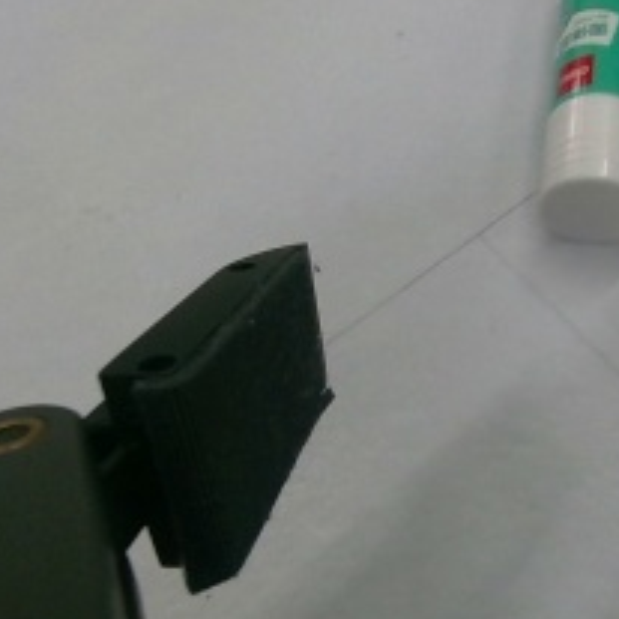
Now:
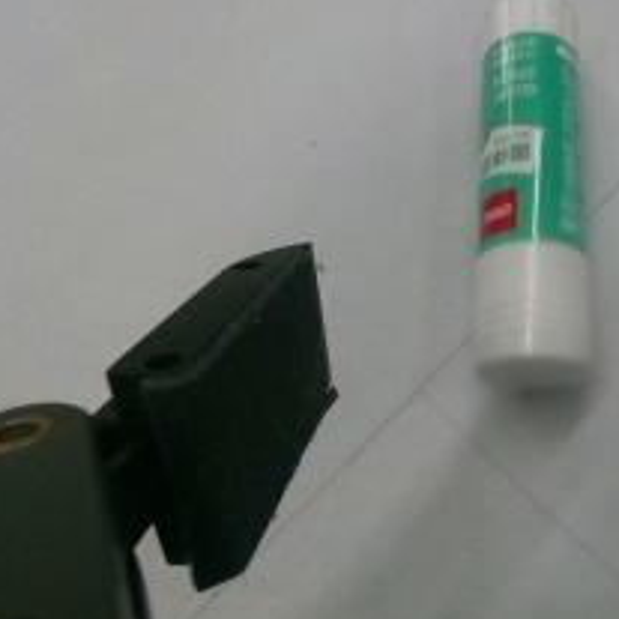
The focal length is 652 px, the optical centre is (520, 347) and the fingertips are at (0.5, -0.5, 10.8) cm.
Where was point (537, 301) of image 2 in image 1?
[605, 139]
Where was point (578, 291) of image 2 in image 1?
out of view
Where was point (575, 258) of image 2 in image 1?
out of view
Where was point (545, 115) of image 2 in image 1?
out of view
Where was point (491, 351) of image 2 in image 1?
[561, 176]
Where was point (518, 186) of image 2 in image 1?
[596, 54]
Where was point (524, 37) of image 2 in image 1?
out of view
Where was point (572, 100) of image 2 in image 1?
out of view
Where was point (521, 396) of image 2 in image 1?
[572, 246]
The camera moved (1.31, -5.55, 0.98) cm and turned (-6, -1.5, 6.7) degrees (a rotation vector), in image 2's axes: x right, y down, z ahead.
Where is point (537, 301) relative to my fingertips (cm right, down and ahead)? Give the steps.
Same point in image 1: (605, 139)
Lens distortion: small
Without the rotation = (605, 139) rotated by (6, 1.5, -6.7) degrees = (596, 50)
Parallax in y = 50 - 301 = -251 px
Pixels from centre = 50 - 347 = -297 px
Depth = (focal length * move down - pixels from centre * move ahead) / parallax = (652 * (-5.55) - (-297) * 0.98) / (-251) = (-3618.6 - (-291.06)) / (-251) = -3327.54 / (-251) = 13.3 cm
Right of the camera = (x - centre x) * depth / focal length = (537 - 520) * 13.3 / 652 = 0.3 cm
Down from the camera = (y - centre y) * depth / focal length = (301 - 347) * 13.3 / 652 = -0.9 cm
From the fingertips = (right, down, depth) - fingertips = (0.3, -0.9, 13.3) - (0.5, -0.5, 10.8) = (-0.2, -0.4, 2.5) cm
Would the fingertips close on that exact spot? no
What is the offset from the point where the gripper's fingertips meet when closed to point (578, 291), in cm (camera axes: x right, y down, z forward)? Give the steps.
Same point in image 1: out of view, so can't triangulate
Estimated depth: about 13.5 cm
Right of the camera = (x - centre x) * depth / focal length = (578 - 520) * 13.5 / 652 = 1.2 cm
Down from the camera = (y - centre y) * depth / focal length = (291 - 347) * 13.5 / 652 = -1.2 cm
From the fingertips = (right, down, depth) - fingertips = (1.2, -1.2, 13.5) - (0.5, -0.5, 10.8) = (0.7, -0.7, 2.7) cm
Would the fingertips close on that exact spot? no
